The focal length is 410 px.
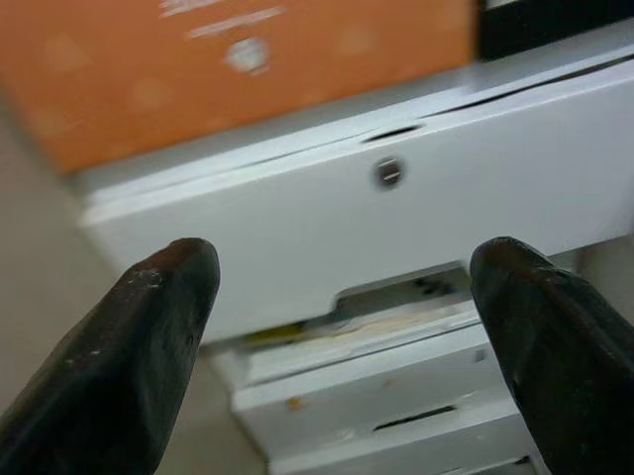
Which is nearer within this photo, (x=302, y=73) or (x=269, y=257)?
(x=302, y=73)

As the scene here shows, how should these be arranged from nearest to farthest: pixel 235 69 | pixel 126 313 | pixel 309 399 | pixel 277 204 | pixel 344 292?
pixel 126 313, pixel 235 69, pixel 277 204, pixel 344 292, pixel 309 399

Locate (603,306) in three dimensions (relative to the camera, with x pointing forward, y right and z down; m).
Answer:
(0.065, 0.046, 0.011)

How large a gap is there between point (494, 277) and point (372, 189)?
19.2 cm

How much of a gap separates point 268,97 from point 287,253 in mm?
114

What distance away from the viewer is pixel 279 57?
0.764 ft

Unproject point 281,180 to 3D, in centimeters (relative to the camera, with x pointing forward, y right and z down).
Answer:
(26.4, -2.5, -3.7)

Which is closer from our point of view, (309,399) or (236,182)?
(236,182)

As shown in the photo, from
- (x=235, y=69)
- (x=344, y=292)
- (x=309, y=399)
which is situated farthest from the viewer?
(x=309, y=399)

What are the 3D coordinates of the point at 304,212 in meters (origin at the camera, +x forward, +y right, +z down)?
(0.282, -0.011, -0.018)

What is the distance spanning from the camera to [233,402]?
18.50 inches

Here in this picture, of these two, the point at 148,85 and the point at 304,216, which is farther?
the point at 304,216

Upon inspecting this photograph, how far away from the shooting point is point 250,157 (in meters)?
0.268

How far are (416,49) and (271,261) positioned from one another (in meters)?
0.175

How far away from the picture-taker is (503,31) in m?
0.235

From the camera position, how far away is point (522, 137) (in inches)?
10.34

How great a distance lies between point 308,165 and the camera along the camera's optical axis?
0.259 meters

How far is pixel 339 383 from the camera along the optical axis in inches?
17.79

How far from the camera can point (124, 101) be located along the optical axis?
0.238 metres

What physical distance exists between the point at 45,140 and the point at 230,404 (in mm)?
345

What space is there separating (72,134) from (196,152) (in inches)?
2.87

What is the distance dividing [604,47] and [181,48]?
0.261 meters

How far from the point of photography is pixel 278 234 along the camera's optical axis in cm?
29.3
